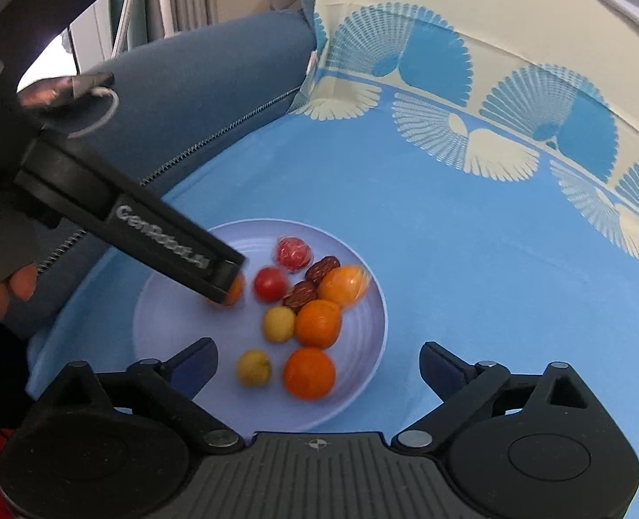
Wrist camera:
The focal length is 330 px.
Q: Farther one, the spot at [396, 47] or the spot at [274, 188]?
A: the spot at [396, 47]
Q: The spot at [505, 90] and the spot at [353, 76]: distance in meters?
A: 0.268 m
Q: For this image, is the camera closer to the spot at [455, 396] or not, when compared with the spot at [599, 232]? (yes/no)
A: yes
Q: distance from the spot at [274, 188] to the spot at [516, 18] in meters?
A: 0.479 m
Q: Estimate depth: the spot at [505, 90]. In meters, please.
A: 0.428 m
